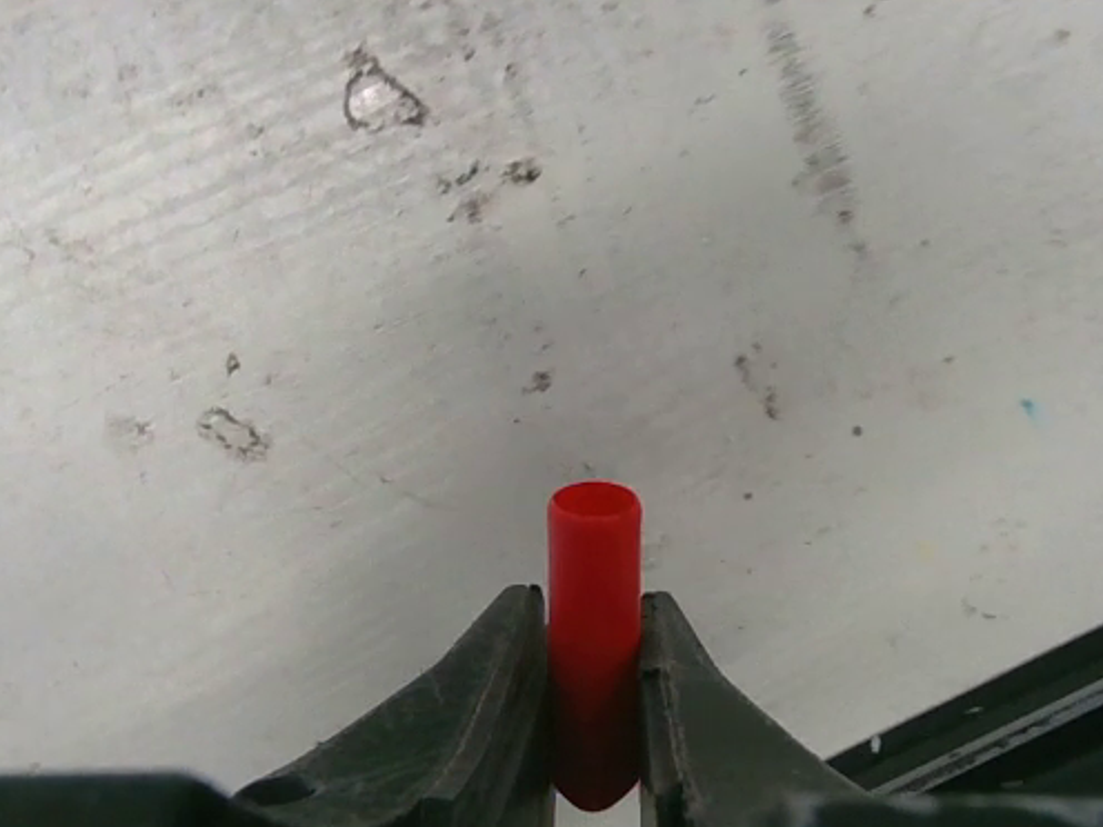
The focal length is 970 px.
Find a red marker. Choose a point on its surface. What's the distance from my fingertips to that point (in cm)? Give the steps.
Where the fingertips would meet: at (593, 608), depth ≈ 14.9 cm
Red marker: at (594, 610), depth ≈ 11.2 cm
Ahead = object depth - fingertip depth = 11.2 - 14.9 = -3.7 cm
Right of the fingertips ≈ 0.1 cm
Down from the fingertips ≈ -0.4 cm
Straight-line distance = √(ahead² + right² + down²) = √((-3.7)² + 0.1² + (-0.4)²) = 3.7 cm
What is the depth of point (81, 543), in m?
0.161
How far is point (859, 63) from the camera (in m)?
0.161
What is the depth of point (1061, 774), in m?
0.209
